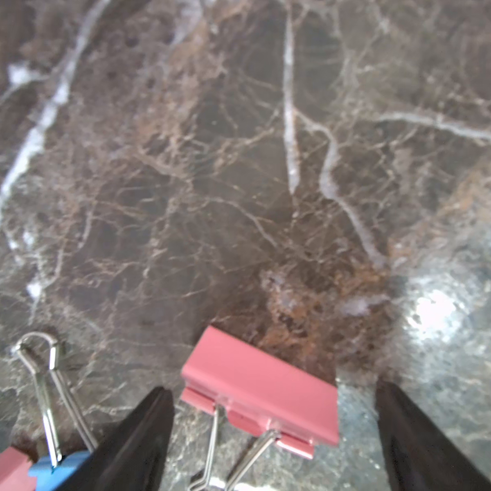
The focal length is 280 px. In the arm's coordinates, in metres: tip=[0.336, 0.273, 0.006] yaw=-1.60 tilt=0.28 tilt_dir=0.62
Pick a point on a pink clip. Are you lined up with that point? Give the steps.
Pink clip: pixel (255, 369)
Spot straight below the gripper: (272, 403)
Gap right in the image ≈ -0.005 m
Gap up in the image ≈ 0.013 m
Image right, in the arm's axes = (cos(yaw), sin(yaw)) = (cos(-1.60), sin(-1.60)) = (-0.029, -1.000)
Image up, in the arm's axes = (-sin(yaw), cos(yaw)) = (1.000, -0.029)
Move = gap right × image right + gap up × image up = -0.005 × (-0.029, -1.000) + 0.013 × (1.000, -0.029) = (0.013, 0.005) m
Target = tip + move = (0.336, 0.273) + (0.013, 0.005) = (0.349, 0.278) m
Distance to move = √(0.013² + 0.005²) = 0.014 m
Lined up (within 0.02 m)? 0.014 < 0.02, so yes
